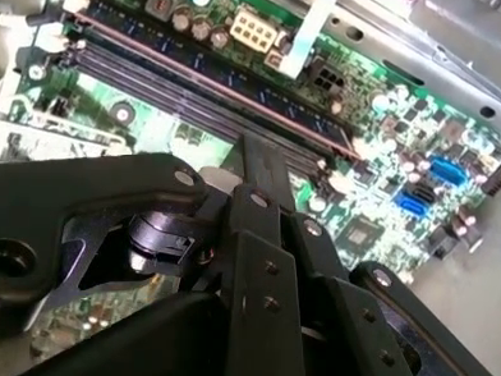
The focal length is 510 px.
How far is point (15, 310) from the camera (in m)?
0.065
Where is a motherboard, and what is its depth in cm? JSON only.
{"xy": [164, 60], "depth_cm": 20.4}
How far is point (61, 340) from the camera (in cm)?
32.0
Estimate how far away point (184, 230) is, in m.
0.112
